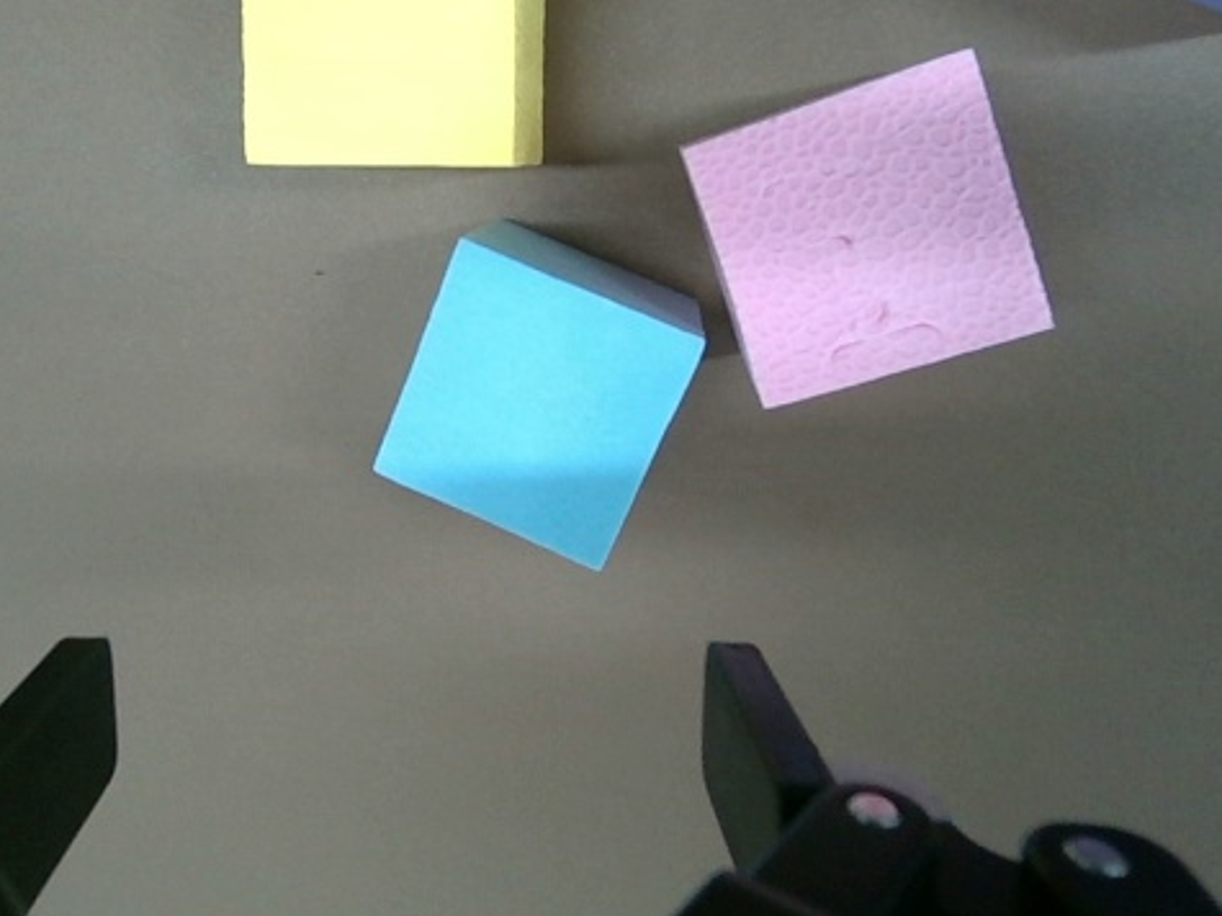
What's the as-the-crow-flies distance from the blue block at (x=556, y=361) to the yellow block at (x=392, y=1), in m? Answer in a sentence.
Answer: Taking depth into account, the blue block at (x=556, y=361) and the yellow block at (x=392, y=1) are 0.085 m apart.
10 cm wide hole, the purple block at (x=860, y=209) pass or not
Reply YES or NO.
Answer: YES
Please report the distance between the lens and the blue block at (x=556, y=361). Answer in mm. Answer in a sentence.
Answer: Measured from the camera, the blue block at (x=556, y=361) is 219 mm away.
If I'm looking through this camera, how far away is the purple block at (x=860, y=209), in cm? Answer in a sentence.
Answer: The estimated depth of the purple block at (x=860, y=209) from the camera is 20.2 cm.
